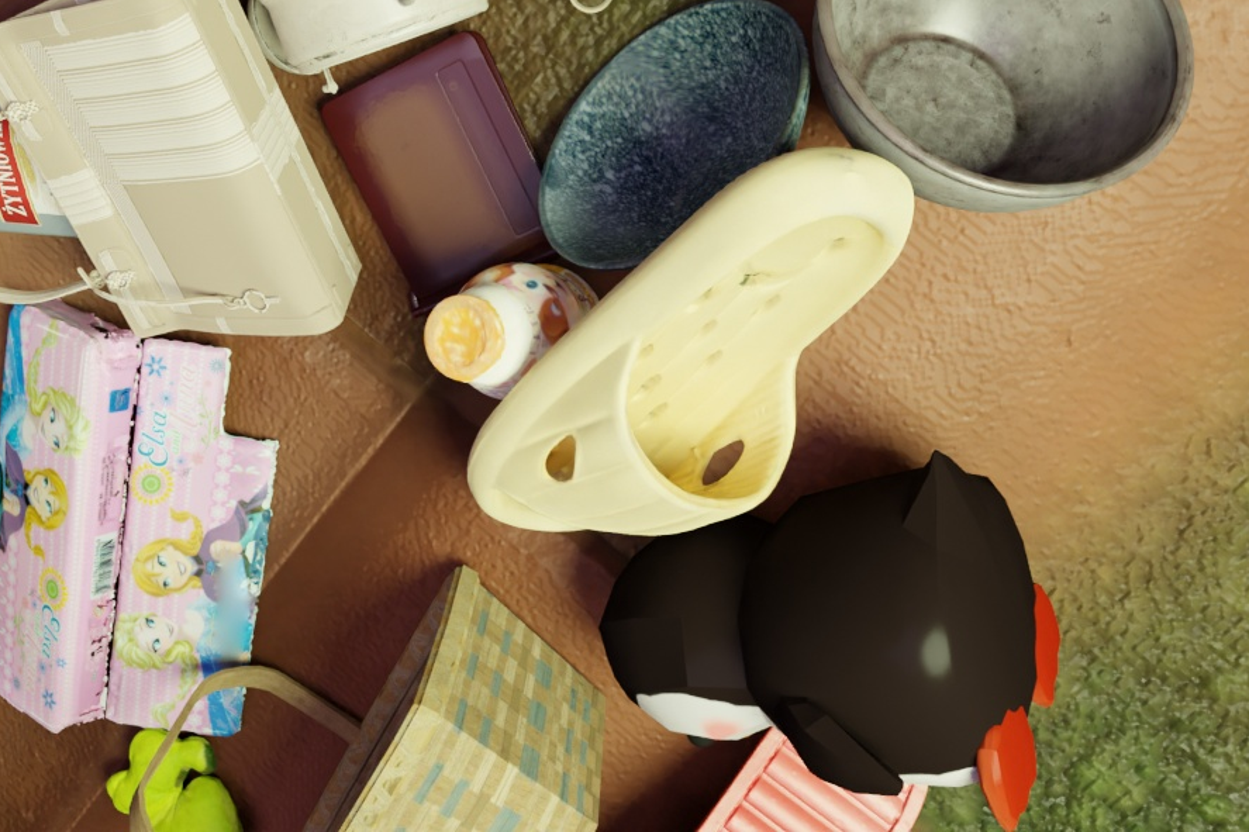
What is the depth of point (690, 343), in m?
0.488
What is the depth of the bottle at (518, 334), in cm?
57.8
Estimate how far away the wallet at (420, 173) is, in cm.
62.4
